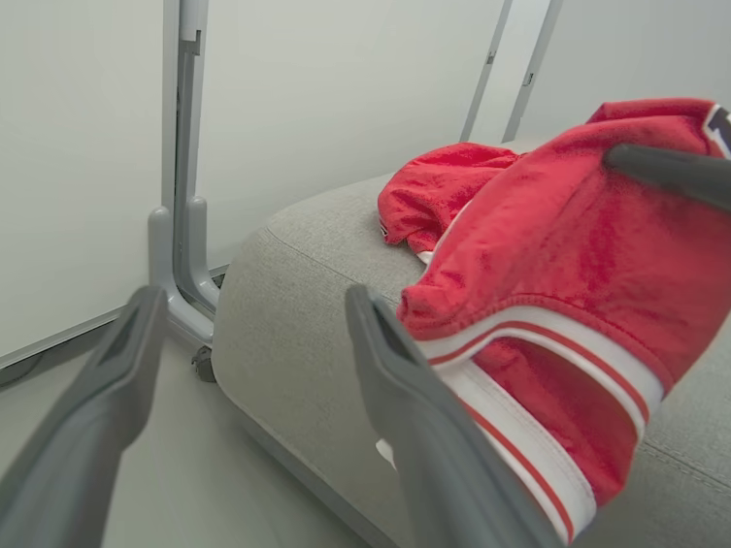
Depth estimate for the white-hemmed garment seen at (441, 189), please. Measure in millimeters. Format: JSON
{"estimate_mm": 459}

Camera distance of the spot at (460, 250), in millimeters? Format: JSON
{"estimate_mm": 187}

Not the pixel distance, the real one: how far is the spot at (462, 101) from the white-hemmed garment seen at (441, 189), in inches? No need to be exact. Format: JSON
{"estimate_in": 42}

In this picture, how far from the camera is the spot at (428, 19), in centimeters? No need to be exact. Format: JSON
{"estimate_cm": 109}

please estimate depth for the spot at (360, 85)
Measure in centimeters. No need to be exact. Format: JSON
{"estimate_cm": 100}

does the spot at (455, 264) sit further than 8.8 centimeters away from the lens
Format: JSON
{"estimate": true}

